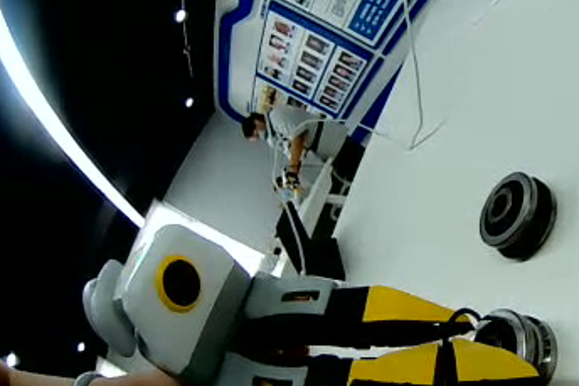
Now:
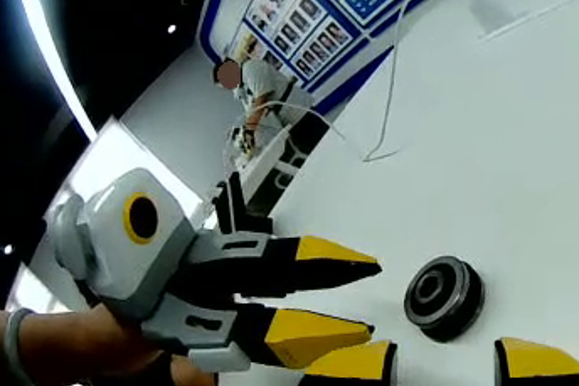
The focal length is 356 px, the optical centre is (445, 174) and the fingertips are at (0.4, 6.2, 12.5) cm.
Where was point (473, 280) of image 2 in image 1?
[542, 190]
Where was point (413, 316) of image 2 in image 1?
[488, 237]
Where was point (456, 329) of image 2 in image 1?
[534, 243]
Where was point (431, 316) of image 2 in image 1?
[506, 232]
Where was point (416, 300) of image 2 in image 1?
[489, 222]
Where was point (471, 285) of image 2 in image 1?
[539, 195]
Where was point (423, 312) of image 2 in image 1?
[497, 231]
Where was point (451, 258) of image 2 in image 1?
[518, 174]
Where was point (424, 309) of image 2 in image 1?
[498, 227]
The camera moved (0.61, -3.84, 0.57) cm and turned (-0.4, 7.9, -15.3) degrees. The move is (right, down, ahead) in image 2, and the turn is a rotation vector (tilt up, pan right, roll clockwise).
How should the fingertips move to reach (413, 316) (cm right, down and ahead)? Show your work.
Match in image 1: (488, 237)
Lens distortion: too large to triangulate
Estimated depth ≈ 17.3 cm
Right of the camera ≈ -1.7 cm
Down from the camera ≈ 7.3 cm
Offset = (right, down, depth) - fingertips = (-1.7, 7.3, 17.3) - (0.4, 6.2, 12.5) = (-2.1, 1.1, 4.8) cm
Would closing now pinch that exact spot? no
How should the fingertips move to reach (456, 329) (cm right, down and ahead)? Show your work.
Match in image 1: (534, 243)
Lens distortion: too large to triangulate
Estimated depth ≈ 16.6 cm
Right of the camera ≈ 0.6 cm
Down from the camera ≈ 7.8 cm
Offset = (right, down, depth) - fingertips = (0.6, 7.8, 16.6) - (0.4, 6.2, 12.5) = (0.2, 1.6, 4.1) cm
Would closing now pinch that exact spot? no
